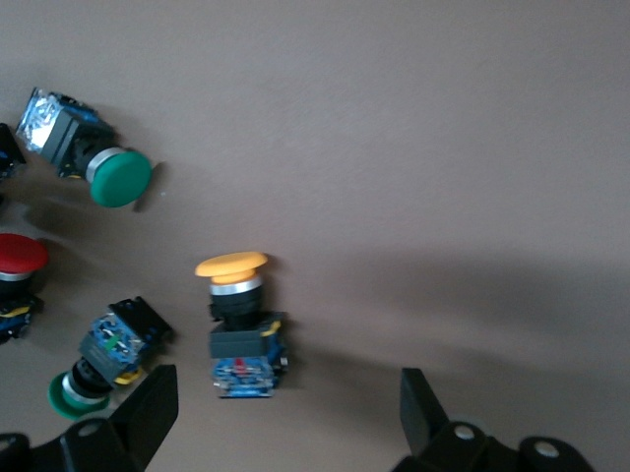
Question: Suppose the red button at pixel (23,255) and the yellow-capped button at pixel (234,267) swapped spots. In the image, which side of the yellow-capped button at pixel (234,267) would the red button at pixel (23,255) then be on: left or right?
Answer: Right.

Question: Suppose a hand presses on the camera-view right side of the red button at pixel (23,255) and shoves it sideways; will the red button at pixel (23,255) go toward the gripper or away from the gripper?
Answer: Away from the gripper.

